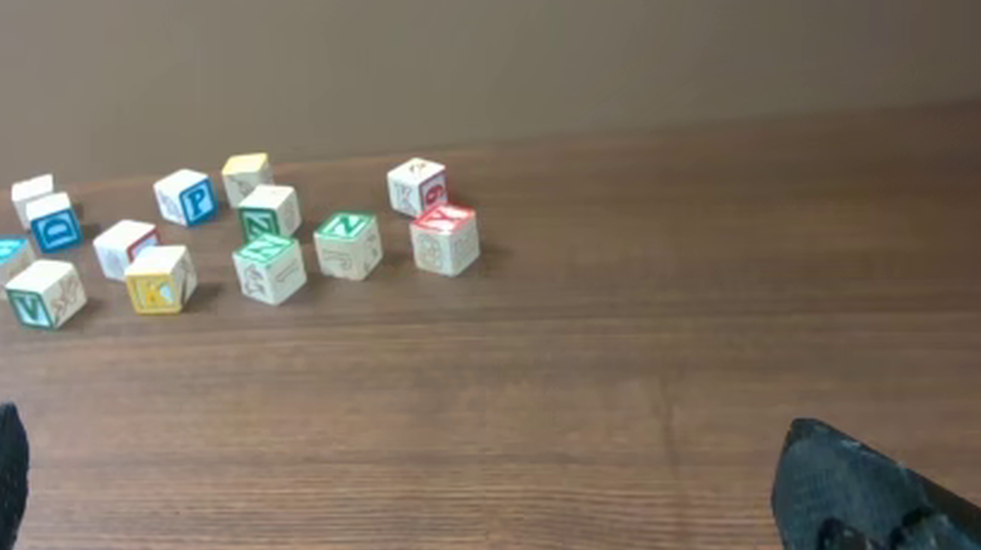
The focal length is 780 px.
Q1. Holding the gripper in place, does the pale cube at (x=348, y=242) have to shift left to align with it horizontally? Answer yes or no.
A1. No

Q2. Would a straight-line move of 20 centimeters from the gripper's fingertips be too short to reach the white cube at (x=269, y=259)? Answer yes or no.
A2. Yes

